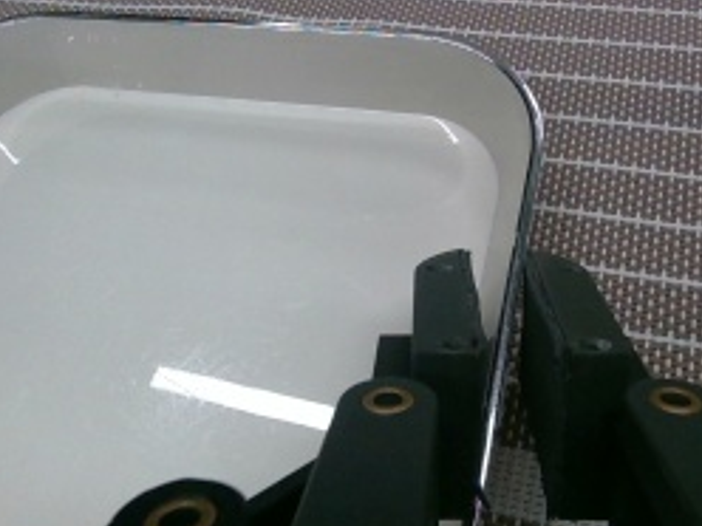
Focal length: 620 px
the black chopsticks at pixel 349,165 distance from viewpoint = not in view
the spot at pixel 154,456 depth (from camera) = 10 cm
tray in view = true
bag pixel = can't see any bag
